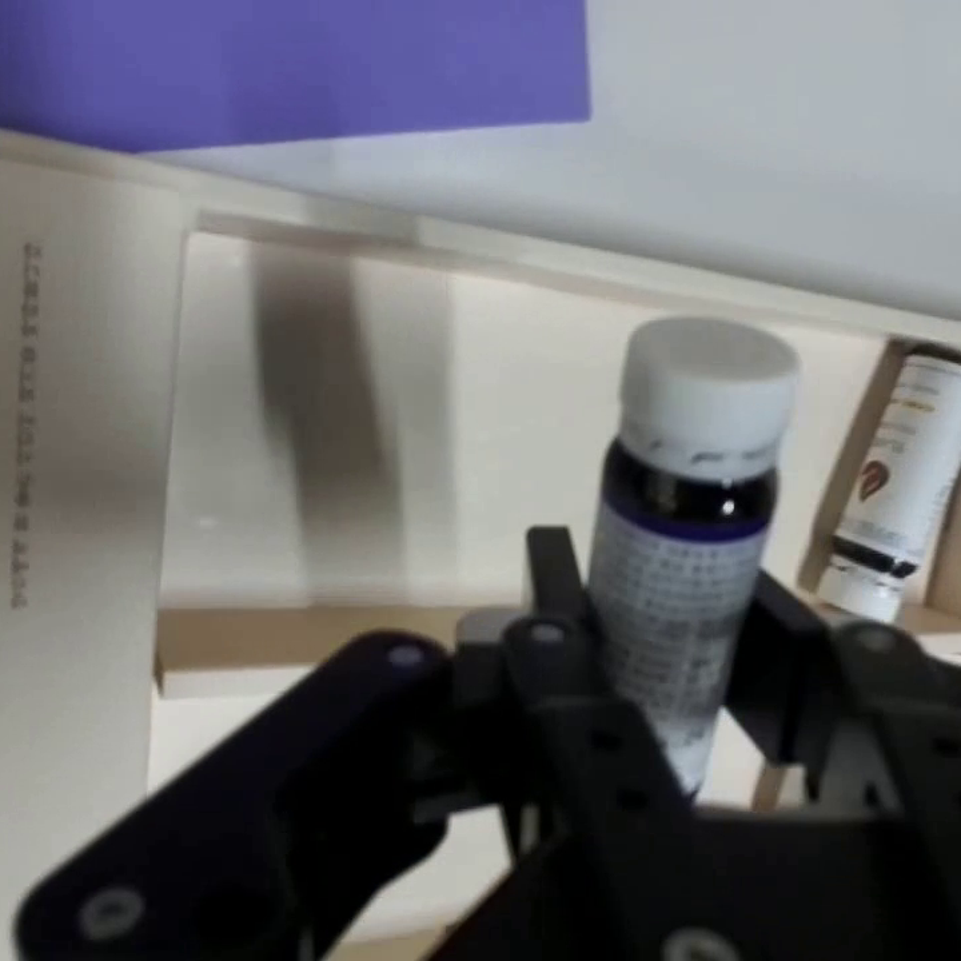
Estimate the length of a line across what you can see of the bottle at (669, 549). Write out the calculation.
True span: about 2.2 cm
Edge pixels: (594, 534), (759, 568)
Span in pixels = sqrt((759 - 594)^2 + (568 - 534)^2) = 168 px
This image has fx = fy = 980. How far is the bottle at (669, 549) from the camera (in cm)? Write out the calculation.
Depth = focal length * true span / span in pixels = 980 * 2.2 / 168 = 12.8 cm
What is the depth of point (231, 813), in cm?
9.2
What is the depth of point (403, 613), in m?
0.231
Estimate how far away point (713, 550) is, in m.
0.127
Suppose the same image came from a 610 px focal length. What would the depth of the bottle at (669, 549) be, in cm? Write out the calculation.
Depth = focal length * true span / span in pixels = 610 * 2.2 / 168 = 8.0 cm
